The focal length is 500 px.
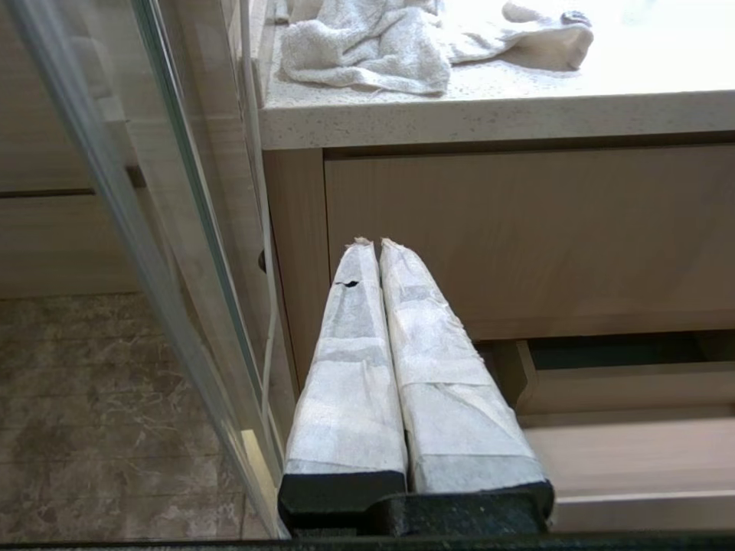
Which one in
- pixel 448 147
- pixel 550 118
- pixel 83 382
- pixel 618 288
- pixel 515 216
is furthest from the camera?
pixel 83 382

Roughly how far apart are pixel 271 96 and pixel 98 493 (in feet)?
3.041

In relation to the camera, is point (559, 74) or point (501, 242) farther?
point (501, 242)

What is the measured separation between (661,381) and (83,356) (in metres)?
1.213

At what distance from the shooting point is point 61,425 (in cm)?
104.7

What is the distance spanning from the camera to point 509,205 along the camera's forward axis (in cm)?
53.6

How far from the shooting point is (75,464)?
0.988 m

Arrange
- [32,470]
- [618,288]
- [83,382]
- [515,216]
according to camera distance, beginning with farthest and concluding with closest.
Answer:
[83,382] → [32,470] → [618,288] → [515,216]

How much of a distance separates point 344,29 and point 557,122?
196 mm

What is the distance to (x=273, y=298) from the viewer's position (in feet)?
1.698

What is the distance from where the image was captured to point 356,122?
0.411 m

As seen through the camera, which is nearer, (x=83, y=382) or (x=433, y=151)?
(x=433, y=151)

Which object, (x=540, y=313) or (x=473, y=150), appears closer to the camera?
(x=473, y=150)

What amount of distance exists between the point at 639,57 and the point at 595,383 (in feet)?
1.636

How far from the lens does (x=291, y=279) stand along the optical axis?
1.930 ft

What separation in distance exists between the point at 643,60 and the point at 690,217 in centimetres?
20.4

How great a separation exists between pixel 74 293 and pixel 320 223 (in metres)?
1.069

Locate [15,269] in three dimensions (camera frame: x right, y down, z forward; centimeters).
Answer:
(-90.0, -1.5, 120.4)

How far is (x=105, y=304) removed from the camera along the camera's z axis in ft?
4.188

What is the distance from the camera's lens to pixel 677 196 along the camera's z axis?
547 millimetres

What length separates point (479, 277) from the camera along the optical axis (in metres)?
0.619

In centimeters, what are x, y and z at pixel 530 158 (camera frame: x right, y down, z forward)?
(15.8, -11.4, 49.4)

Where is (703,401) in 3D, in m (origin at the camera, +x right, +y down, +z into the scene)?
(0.563, 0.212, 0.864)
